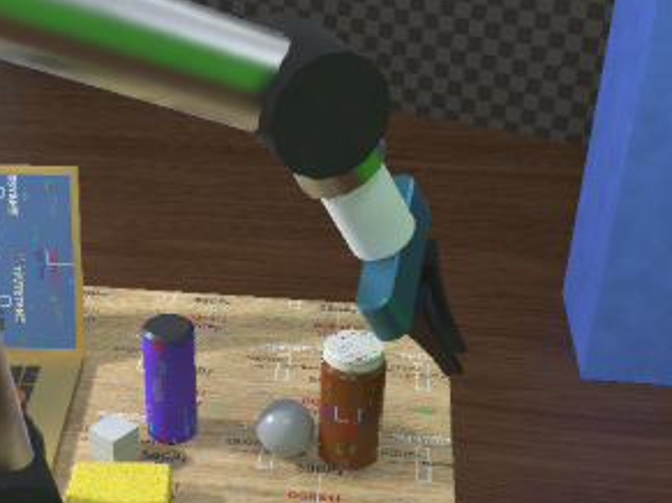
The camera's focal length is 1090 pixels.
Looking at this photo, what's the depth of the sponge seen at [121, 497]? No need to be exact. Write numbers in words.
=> Ninety-nine centimetres
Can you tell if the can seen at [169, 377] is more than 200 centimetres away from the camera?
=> No
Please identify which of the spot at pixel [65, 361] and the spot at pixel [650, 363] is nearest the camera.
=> The spot at pixel [65, 361]
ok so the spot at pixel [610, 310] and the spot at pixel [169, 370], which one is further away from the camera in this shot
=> The spot at pixel [610, 310]
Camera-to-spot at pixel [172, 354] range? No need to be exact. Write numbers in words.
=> One hundred six centimetres
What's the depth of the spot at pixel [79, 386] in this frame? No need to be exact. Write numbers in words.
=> One hundred twenty centimetres
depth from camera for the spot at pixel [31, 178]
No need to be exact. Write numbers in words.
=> One hundred nineteen centimetres
